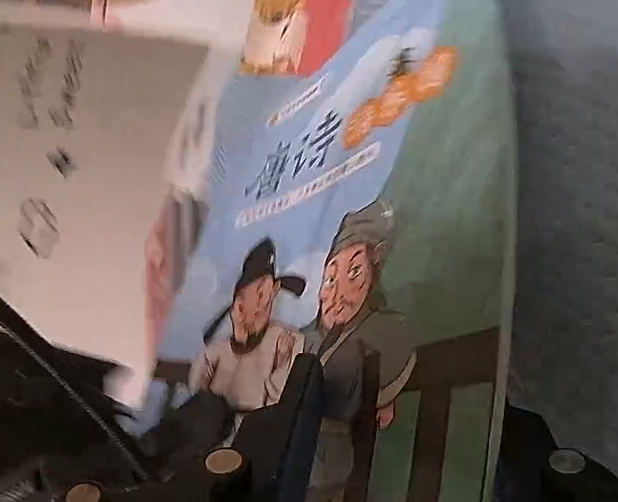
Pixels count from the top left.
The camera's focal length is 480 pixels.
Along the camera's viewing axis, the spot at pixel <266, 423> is 3.8 inches out.
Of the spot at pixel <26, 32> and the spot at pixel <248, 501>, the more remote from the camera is the spot at pixel <26, 32>.
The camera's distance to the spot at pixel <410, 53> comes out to 6.1 inches.
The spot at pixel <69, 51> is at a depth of 67.4 inches.
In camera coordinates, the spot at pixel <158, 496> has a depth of 2.9 inches.
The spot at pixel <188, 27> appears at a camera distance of 23.9 inches.
